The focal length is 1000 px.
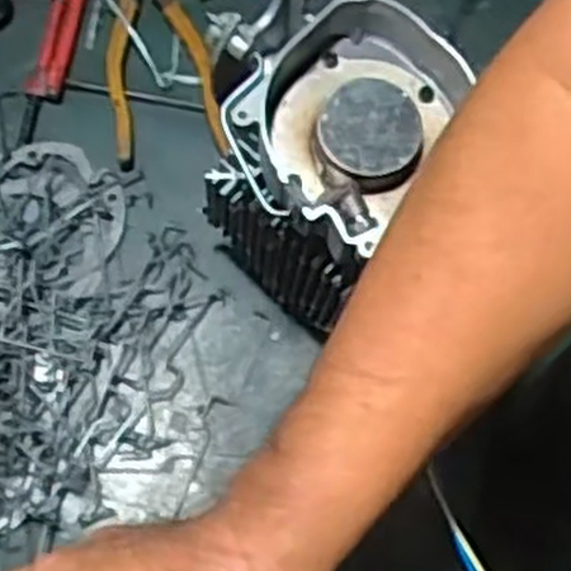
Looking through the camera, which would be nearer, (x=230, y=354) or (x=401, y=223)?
(x=401, y=223)

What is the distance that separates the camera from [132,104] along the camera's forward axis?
0.704 meters

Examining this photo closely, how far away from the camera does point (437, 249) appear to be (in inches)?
13.94

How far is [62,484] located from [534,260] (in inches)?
14.79

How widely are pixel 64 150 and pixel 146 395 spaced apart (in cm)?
18.1

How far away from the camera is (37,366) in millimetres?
635

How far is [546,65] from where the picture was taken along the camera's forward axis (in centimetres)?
33.5

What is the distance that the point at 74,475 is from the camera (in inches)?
24.51

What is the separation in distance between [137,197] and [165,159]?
0.036 meters

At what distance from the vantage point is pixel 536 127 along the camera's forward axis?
1.103ft

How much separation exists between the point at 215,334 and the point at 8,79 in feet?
0.774

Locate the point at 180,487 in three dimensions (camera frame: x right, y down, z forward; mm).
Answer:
(-67, 129, 634)

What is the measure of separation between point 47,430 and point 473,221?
1.208ft

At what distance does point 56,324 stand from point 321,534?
32.9cm

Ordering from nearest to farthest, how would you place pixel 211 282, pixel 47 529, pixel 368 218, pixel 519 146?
pixel 519 146 < pixel 368 218 < pixel 47 529 < pixel 211 282

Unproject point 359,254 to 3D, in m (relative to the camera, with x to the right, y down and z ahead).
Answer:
(0.035, -0.015, 0.470)

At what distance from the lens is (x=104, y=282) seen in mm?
661

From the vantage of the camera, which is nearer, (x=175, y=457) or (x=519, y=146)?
(x=519, y=146)

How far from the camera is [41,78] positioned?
69.3cm

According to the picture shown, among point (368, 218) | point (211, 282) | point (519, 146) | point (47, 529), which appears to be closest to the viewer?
point (519, 146)

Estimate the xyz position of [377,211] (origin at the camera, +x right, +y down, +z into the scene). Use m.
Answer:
(0.047, -0.038, 0.511)

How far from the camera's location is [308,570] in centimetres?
36.9

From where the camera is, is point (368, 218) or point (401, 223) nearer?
point (401, 223)
